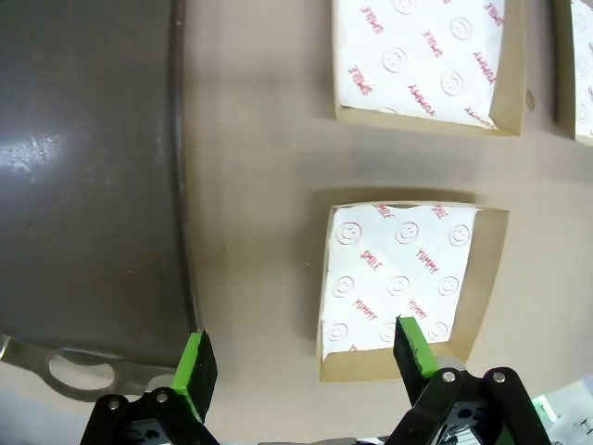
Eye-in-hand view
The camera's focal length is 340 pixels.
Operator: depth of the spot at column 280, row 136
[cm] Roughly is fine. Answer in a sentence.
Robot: The spot at column 280, row 136 is at a depth of 21 centimeters.
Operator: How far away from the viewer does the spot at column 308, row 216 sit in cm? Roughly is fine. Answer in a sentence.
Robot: The spot at column 308, row 216 appears at a camera distance of 23 centimeters.
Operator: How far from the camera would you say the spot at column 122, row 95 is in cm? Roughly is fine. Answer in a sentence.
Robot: The estimated depth of the spot at column 122, row 95 from the camera is 19 centimeters.
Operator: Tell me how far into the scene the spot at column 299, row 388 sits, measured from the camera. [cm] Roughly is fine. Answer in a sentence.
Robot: Seen from the camera, the spot at column 299, row 388 lies at a depth of 28 centimeters.
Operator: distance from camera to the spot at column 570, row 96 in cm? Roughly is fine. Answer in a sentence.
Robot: From the lens, the spot at column 570, row 96 is about 19 centimeters away.
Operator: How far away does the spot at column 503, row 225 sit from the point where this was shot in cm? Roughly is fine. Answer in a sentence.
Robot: As far as I can tell, the spot at column 503, row 225 is 22 centimeters from the camera.
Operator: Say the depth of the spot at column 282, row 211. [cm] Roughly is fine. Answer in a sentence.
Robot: The range from the camera to the spot at column 282, row 211 is 23 centimeters.
